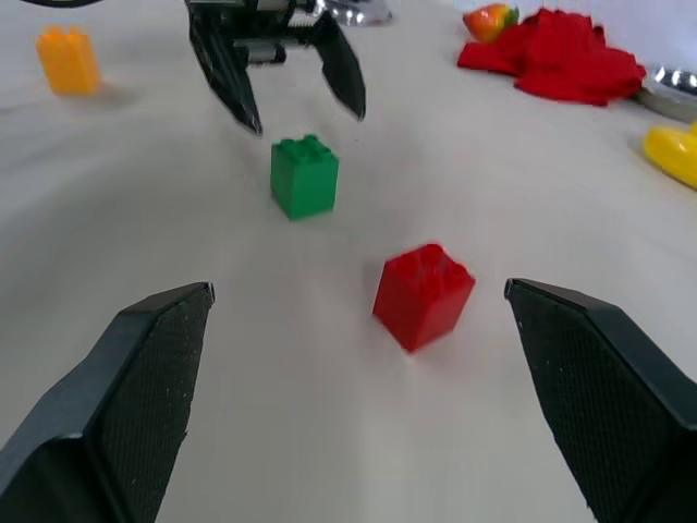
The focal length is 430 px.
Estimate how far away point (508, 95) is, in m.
0.49
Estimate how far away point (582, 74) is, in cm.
50.4
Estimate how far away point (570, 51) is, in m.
0.52
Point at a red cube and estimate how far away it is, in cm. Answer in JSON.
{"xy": [423, 296], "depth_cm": 18.9}
